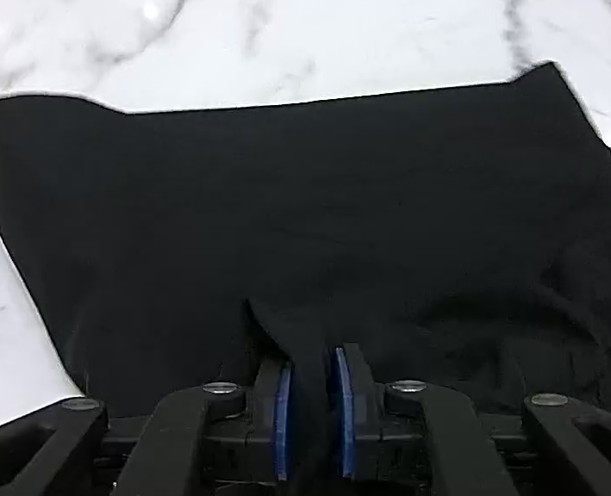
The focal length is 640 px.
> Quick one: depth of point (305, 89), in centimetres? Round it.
Approximately 34 centimetres.
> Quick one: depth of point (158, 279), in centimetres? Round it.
Approximately 24 centimetres.
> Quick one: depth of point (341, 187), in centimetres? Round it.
Approximately 28 centimetres.
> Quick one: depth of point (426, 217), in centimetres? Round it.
Approximately 28 centimetres.
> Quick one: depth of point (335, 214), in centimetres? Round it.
Approximately 27 centimetres.
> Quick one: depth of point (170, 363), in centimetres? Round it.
Approximately 22 centimetres.
